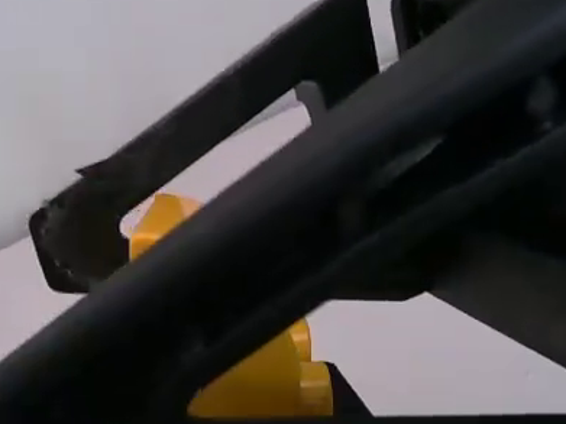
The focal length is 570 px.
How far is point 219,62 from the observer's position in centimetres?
57.2

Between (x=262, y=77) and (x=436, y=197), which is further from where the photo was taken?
(x=262, y=77)

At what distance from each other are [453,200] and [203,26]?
1.742 feet

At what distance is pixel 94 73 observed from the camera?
0.468 meters

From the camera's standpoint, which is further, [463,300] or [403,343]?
[403,343]

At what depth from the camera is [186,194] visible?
1.714ft

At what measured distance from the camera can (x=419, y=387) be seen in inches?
14.71

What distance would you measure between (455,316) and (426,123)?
0.409 m

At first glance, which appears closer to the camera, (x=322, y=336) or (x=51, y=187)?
(x=322, y=336)

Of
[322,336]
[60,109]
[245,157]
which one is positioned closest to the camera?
[322,336]

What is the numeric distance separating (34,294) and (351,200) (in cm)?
42.3

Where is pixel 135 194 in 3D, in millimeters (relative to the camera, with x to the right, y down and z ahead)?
(-27, -3, 103)

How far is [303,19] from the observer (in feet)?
0.362

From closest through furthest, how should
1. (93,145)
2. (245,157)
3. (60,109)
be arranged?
(60,109)
(93,145)
(245,157)

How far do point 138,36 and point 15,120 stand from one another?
0.425ft

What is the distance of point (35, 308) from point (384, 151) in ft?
1.357

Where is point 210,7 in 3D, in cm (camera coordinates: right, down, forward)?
(-6.9, -19.6, 53.0)

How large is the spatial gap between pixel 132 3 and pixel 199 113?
0.408 m

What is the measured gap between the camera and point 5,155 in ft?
1.438

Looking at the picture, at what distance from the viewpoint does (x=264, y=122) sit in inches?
25.27

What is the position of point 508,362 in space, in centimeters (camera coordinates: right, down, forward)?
(15.1, 10.1, 39.4)

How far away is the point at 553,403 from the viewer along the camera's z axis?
0.371 meters

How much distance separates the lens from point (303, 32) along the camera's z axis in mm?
110
